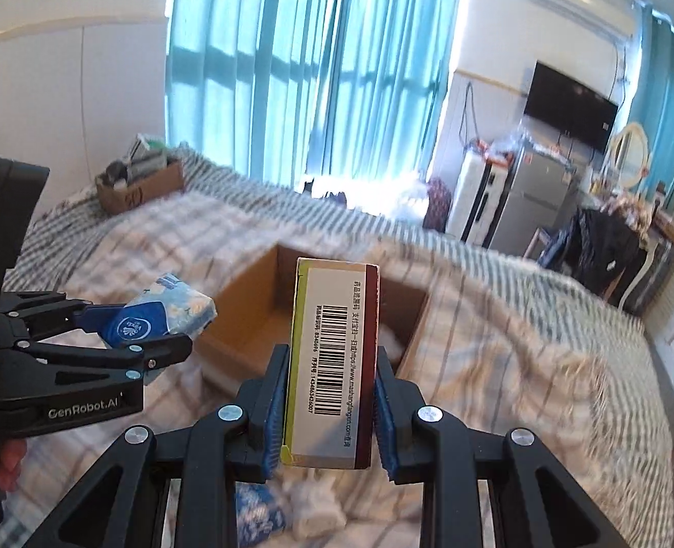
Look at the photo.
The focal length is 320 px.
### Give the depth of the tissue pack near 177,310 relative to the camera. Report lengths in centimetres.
Approximately 18.0 centimeters.

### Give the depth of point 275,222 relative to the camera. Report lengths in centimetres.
Approximately 65.3 centimeters.

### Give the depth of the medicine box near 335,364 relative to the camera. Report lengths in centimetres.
Approximately 9.5 centimeters.

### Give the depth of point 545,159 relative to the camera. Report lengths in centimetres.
Approximately 157.4 centimeters.

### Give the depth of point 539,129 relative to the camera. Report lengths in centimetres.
Approximately 173.0 centimeters.

